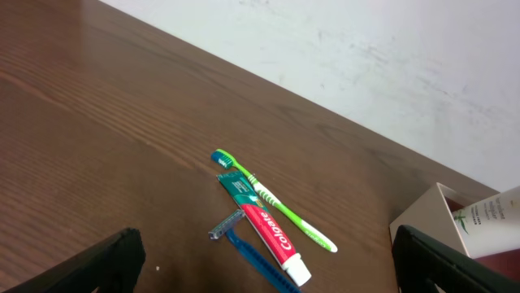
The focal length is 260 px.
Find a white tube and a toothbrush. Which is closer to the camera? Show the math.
White tube: at (488, 219), depth ≈ 25.9 cm
Toothbrush: at (221, 155), depth ≈ 33.3 cm
Depths: 25.9 < 33.3
Closer to the camera: white tube
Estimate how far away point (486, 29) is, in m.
0.454
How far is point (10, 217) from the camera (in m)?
0.204
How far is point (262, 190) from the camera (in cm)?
31.4
